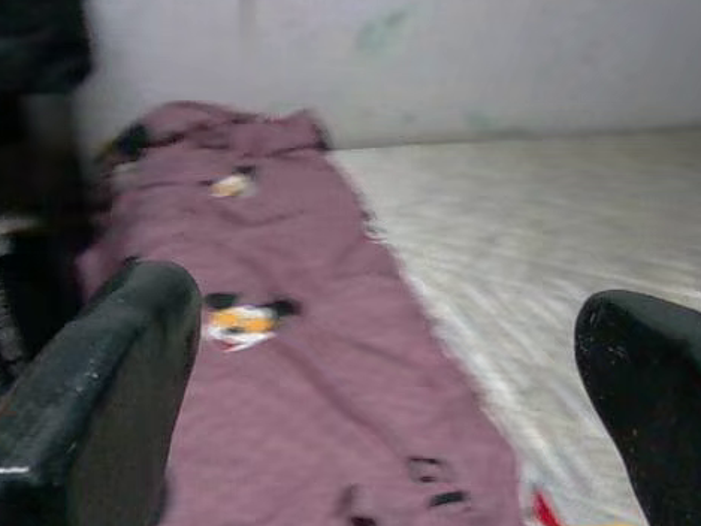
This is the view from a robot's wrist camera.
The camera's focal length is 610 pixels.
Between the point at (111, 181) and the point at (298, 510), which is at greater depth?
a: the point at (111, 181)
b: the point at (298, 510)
a
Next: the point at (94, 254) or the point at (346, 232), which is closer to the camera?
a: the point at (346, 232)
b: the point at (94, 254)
a
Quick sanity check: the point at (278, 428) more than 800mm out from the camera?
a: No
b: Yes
a
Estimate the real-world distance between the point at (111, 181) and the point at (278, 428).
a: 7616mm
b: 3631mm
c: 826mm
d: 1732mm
c
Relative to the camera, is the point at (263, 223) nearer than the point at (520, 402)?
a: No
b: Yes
a
